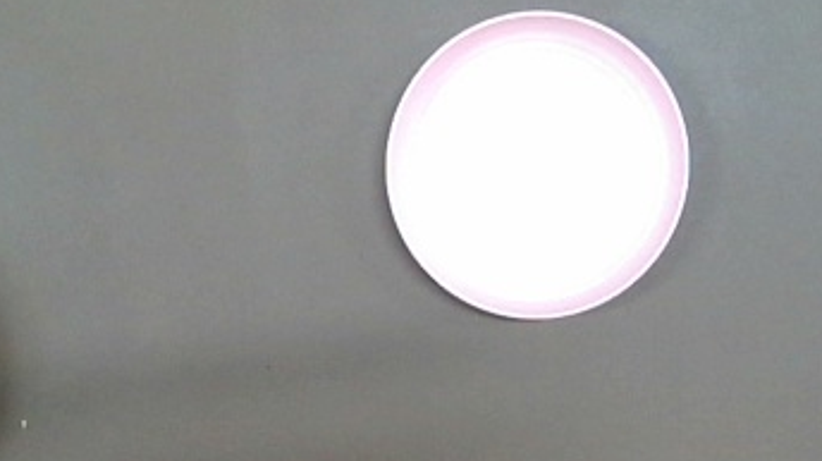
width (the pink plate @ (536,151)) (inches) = 7.6
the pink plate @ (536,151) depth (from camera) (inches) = 23.7
